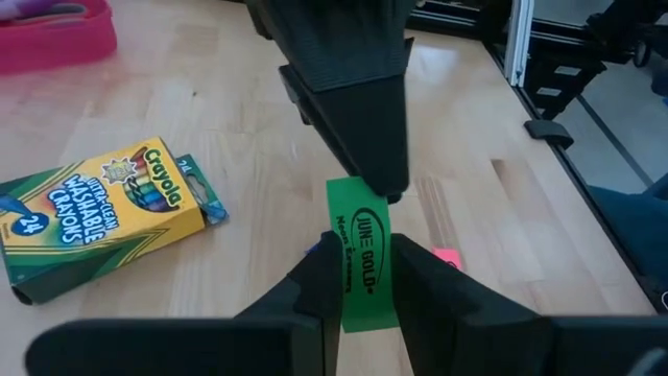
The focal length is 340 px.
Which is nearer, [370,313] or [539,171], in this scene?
[370,313]

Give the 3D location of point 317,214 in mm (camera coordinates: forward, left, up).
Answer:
(264, 15, -18)

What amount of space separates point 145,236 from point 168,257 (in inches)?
0.91

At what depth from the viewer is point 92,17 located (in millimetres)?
299

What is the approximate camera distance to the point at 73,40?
0.294m

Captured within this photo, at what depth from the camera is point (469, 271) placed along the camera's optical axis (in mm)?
260

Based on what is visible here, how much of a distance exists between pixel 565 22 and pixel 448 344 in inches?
28.54

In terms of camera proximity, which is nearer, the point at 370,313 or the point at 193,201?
the point at 370,313

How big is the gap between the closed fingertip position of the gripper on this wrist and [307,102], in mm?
62

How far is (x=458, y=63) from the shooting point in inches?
18.02

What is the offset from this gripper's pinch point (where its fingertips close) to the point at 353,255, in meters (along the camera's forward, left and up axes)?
(-0.010, 0.005, 0.000)

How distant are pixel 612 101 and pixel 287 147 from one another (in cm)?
257.0

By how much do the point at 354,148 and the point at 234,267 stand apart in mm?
156

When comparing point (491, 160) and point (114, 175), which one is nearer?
point (114, 175)

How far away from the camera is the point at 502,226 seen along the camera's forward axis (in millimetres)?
295

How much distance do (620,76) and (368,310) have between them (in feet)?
10.167

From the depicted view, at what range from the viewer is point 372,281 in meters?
0.098

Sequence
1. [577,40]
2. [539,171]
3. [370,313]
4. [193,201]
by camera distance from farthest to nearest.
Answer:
[577,40] > [539,171] > [193,201] > [370,313]

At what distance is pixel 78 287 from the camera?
0.650 ft

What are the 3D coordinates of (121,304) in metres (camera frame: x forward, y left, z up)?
(0.197, 0.127, -0.067)

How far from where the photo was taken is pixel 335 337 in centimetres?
8.2

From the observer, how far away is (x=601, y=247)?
0.304 m

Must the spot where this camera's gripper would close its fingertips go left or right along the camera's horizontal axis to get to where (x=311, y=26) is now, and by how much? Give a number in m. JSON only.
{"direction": "left", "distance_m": 0.018}

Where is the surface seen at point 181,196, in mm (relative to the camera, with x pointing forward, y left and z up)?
(214, 99, -4)

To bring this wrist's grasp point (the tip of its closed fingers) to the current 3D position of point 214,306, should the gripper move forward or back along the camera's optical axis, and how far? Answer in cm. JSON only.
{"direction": "forward", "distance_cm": 9.8}

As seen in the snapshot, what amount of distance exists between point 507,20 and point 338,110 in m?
0.513

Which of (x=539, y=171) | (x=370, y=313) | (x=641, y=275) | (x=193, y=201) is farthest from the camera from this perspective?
(x=539, y=171)
